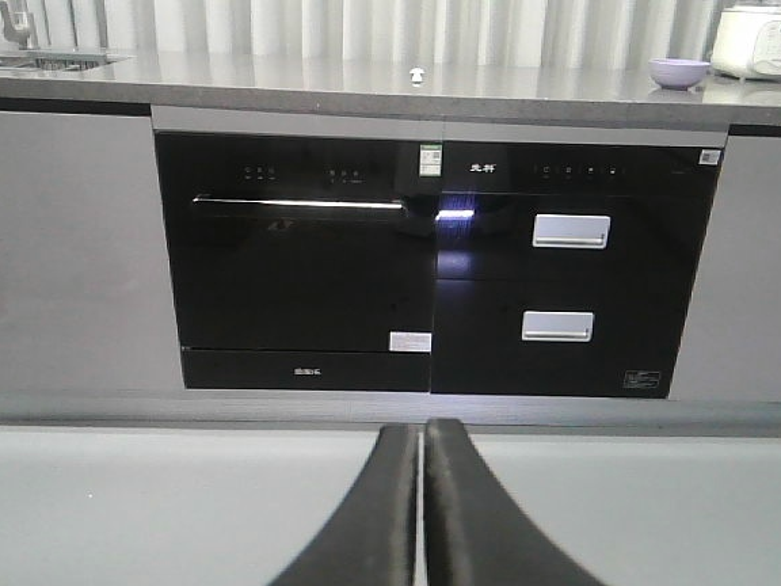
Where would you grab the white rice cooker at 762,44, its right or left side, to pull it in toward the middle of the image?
left

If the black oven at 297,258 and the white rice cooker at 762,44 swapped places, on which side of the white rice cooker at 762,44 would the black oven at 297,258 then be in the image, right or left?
right

